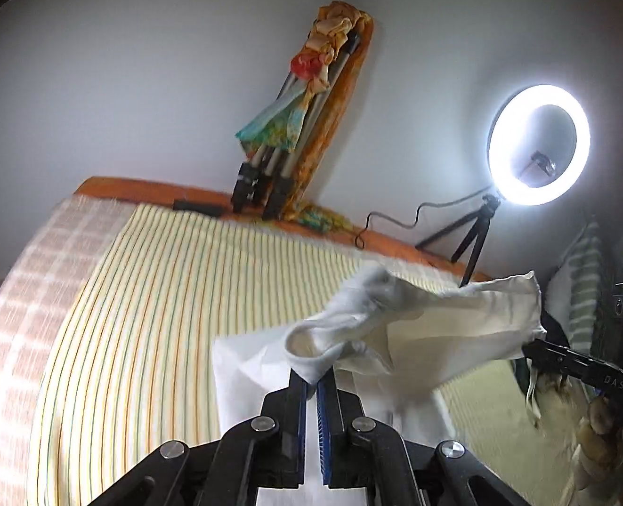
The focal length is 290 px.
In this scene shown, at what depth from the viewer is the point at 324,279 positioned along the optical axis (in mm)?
362

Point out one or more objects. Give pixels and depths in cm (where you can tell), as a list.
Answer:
- white garment [401, 323]
- bed [152, 323]: 22.1 cm

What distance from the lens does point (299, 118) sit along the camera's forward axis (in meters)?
0.334

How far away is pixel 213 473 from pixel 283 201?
387 mm

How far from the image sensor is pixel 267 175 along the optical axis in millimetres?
394

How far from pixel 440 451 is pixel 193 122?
441 millimetres

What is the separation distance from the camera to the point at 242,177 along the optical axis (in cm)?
38.7

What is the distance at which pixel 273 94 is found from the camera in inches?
14.22

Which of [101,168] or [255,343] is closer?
[255,343]

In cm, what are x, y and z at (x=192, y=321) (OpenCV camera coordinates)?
(-10.8, 6.0, 24.0)

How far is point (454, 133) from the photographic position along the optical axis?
0.435 meters

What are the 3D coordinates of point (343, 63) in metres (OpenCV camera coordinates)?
(0.042, -0.245, 0.310)

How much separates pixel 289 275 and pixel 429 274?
0.986 ft

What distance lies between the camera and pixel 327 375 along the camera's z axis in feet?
0.325

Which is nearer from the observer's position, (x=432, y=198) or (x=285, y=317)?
(x=285, y=317)

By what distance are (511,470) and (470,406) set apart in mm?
119

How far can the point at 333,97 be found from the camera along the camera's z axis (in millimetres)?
350

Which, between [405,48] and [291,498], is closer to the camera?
[291,498]
